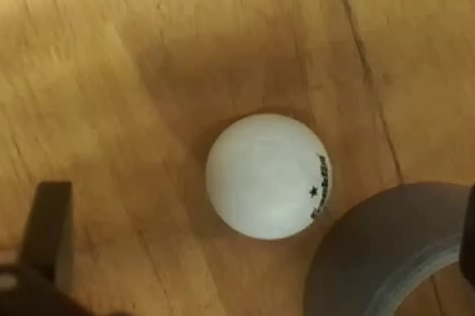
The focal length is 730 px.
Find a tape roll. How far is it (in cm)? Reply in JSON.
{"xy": [390, 244], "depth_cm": 22.7}
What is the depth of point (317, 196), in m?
0.226
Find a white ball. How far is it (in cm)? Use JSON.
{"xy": [270, 161], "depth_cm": 22.4}
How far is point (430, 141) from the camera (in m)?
0.258
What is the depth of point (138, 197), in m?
0.255
